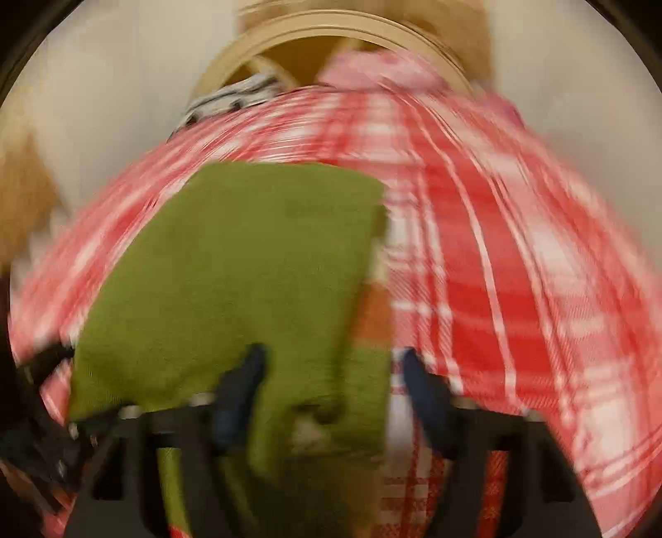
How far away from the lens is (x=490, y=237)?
0.178 metres

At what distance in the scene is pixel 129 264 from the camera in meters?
0.151

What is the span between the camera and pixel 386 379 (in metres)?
0.115

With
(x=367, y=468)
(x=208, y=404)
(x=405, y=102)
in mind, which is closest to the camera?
(x=208, y=404)

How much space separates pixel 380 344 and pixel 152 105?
2.307 meters

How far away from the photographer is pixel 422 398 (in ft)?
0.262

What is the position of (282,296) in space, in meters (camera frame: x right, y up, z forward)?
(-0.028, -0.006, 0.138)

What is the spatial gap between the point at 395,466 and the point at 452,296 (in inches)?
4.19

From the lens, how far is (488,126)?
16.38 inches

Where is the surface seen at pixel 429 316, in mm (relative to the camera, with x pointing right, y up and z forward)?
(57, -18, 141)

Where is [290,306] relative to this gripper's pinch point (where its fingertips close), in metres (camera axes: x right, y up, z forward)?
(-0.024, 0.025, 0.005)

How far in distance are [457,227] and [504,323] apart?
0.091m

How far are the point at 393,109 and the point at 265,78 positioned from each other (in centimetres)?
98.8

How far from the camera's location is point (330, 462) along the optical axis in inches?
3.56

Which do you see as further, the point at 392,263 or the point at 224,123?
the point at 224,123

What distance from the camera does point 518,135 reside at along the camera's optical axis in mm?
387

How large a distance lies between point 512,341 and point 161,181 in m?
0.599

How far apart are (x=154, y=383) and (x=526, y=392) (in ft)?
0.669

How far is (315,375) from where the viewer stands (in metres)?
0.111

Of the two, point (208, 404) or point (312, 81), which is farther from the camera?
point (312, 81)

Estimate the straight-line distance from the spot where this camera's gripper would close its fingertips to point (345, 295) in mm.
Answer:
33

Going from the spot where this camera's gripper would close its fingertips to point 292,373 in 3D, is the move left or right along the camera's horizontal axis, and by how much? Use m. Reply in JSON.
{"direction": "left", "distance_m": 0.020}

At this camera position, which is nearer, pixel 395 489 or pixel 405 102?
pixel 395 489

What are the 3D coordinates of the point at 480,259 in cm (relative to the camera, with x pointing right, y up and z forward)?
(11.0, 1.9, 16.7)

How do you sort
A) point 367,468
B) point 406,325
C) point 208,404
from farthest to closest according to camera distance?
point 406,325
point 367,468
point 208,404

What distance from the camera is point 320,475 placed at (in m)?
0.087

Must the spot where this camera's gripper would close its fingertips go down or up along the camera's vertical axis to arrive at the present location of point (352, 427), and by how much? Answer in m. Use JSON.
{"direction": "down", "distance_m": 0.025}
